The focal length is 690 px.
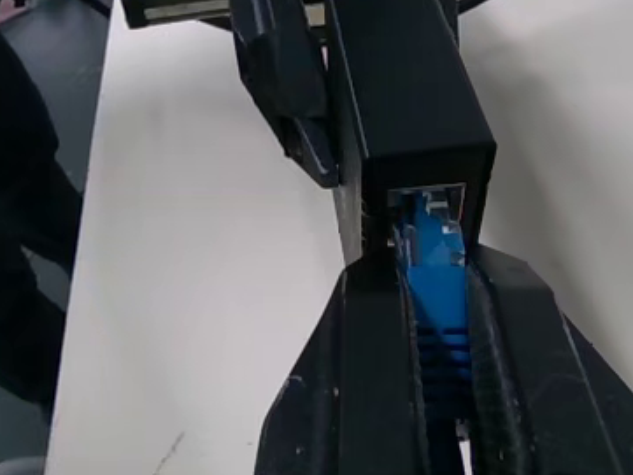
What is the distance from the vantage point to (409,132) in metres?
0.10

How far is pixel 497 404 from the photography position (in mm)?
67

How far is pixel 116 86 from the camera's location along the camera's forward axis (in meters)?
0.34

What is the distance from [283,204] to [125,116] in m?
0.11

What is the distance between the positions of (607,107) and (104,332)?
0.634 feet

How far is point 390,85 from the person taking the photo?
0.10 meters

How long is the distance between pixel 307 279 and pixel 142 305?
0.06m

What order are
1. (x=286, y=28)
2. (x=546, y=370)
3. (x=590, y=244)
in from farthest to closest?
(x=590, y=244) > (x=286, y=28) > (x=546, y=370)

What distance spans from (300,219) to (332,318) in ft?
0.57

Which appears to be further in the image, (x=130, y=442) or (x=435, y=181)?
(x=130, y=442)

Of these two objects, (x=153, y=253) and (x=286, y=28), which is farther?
(x=153, y=253)

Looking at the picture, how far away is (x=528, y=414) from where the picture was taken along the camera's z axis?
6.3 cm

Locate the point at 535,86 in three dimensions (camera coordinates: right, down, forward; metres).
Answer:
(0.082, -0.056, 0.251)

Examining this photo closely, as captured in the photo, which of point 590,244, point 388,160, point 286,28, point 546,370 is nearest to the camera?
point 546,370

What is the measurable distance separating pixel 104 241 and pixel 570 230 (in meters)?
0.17

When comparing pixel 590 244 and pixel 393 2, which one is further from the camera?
pixel 590 244

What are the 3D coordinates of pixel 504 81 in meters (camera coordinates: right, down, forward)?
(0.071, -0.059, 0.256)

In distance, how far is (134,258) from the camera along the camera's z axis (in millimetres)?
265

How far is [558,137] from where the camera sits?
0.767 feet

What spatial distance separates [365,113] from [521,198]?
138mm

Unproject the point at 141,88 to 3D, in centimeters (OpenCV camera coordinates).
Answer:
(-8.4, -7.2, 33.3)

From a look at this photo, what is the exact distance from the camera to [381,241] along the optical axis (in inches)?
4.09

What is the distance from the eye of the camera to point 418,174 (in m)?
0.10
